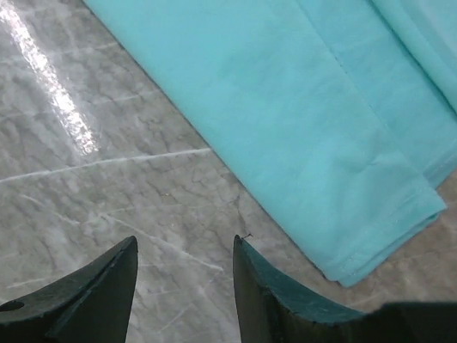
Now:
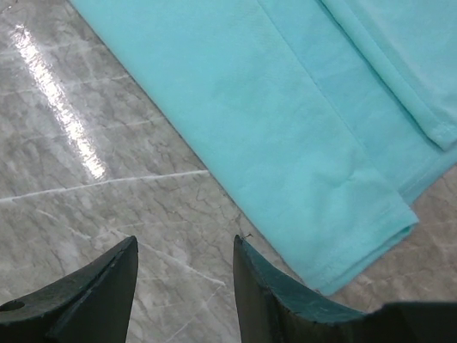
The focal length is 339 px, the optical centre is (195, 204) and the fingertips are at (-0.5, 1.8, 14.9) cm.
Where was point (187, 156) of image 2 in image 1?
[181, 135]
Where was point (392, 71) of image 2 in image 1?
[421, 41]
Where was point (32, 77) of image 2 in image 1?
[6, 47]
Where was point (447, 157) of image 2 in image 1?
out of view
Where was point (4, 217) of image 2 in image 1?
out of view
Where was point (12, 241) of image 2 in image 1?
out of view
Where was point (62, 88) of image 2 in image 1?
[40, 59]
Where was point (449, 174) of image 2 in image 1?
out of view
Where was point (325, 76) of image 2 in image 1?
[346, 49]
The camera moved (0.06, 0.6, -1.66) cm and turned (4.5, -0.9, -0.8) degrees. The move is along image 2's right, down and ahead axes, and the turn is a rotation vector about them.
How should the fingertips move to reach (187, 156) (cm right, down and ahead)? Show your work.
In image 1: (181, 135)
Lens distortion: small
Without the rotation = (181, 135) rotated by (-4.5, 0.9, 0.8) degrees = (187, 162)
Disparity in y = 162 - 156 = 6 px, too small to triangulate
Depth: about 24.3 cm
Right of the camera = (x - centre x) * depth / focal length = (187 - 195) * 24.3 / 339 = -0.6 cm
Down from the camera = (y - centre y) * depth / focal length = (156 - 204) * 24.3 / 339 = -3.4 cm
Offset = (right, down, depth) - fingertips = (-0.6, -3.4, 24.3) - (-0.5, 1.8, 14.9) = (-0.1, -5.2, 9.4) cm
Between the fingers? no
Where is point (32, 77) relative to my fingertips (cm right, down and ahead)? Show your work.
In image 1: (6, 47)
Lens distortion: small
Without the rotation = (6, 47) rotated by (-4.5, 0.9, 0.8) degrees = (21, 77)
Disparity in x = 21 - 32 = -11 px
Pixels from centre = 21 - 195 = -174 px
Depth = (focal length * move right - pixels from centre * move ahead) / disparity = (339 * 0.06 - (-174) * (-1.66)) / (-11) = (20.34 - 288.84) / (-11) = -268.5 / (-11) = 24.4 cm
Right of the camera: about -11.9 cm
Down from the camera: about -9.3 cm
Offset = (right, down, depth) - fingertips = (-11.9, -9.3, 24.4) - (-0.5, 1.8, 14.9) = (-11.4, -11.1, 9.5) cm
Between the fingers? no
